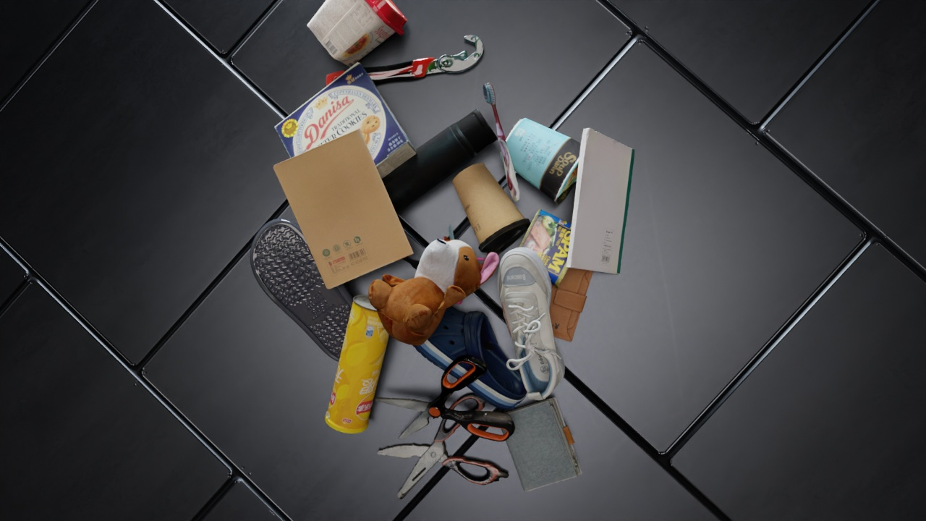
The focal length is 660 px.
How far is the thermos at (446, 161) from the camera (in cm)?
108.1
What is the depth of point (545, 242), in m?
1.018
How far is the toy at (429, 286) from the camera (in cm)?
99.0
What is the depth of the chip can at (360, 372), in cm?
105.7
